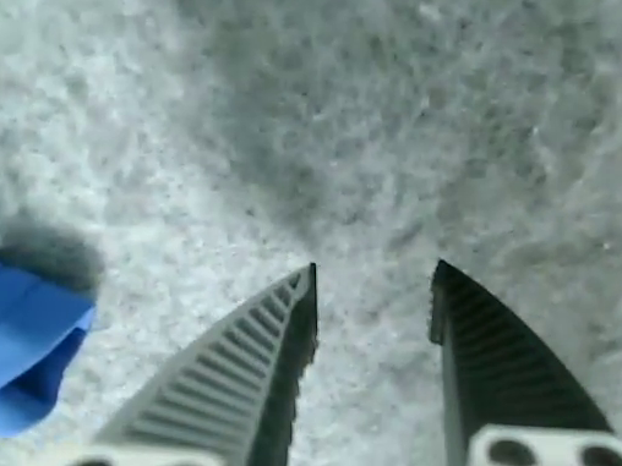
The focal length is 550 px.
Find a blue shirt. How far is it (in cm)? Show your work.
Position in the image: (14, 355)
Edges: (36, 274), (36, 422)
Span in the image = 422 - 274 = 148 px
True span ~ 3.1 cm
Depth = focal length * true span / span in the image = 550 * 3.1 / 148 = 11.5 cm
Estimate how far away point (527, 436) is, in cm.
7.4
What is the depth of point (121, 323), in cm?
13.6
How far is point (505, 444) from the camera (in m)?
0.075
